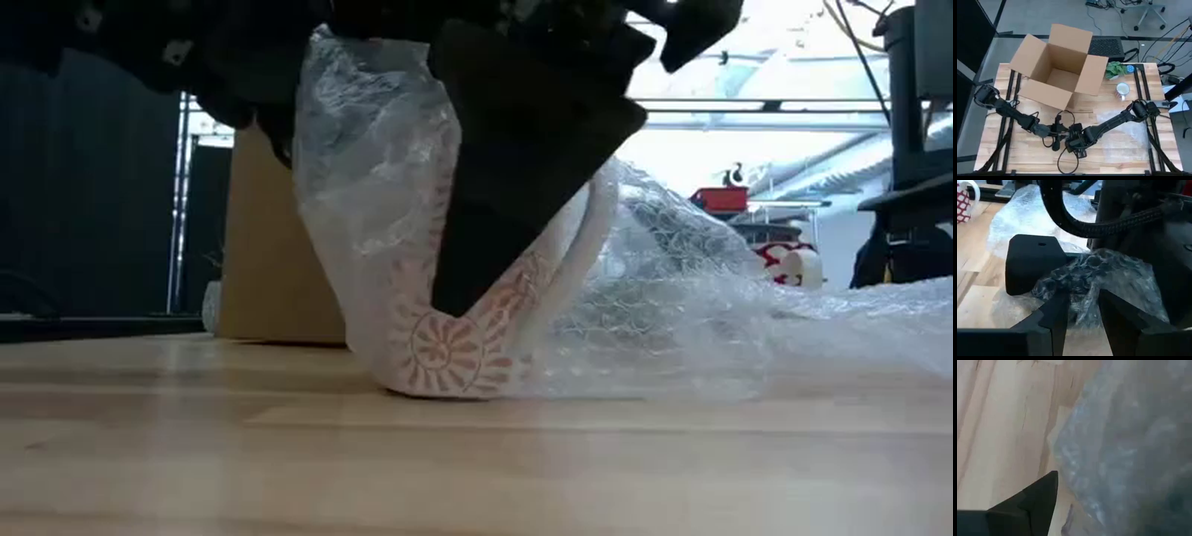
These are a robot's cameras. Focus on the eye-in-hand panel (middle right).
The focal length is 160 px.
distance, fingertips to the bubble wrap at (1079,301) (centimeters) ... 0.6
